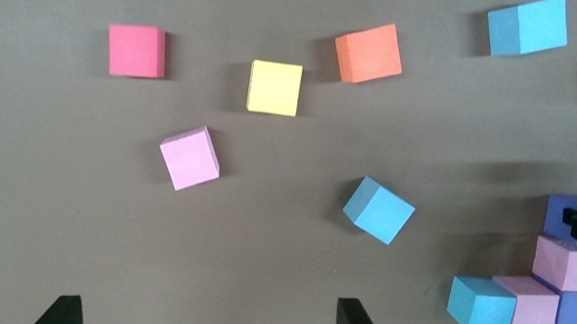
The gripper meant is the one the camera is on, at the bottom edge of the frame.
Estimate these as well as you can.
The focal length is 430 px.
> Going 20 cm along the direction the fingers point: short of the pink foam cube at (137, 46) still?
yes
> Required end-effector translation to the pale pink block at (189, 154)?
5.0 cm left, 3.5 cm up and 39.3 cm forward to reach the pale pink block at (189, 154).
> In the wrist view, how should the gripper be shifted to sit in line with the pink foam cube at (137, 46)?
11.1 cm left and 16.8 cm up in the gripper's own frame.
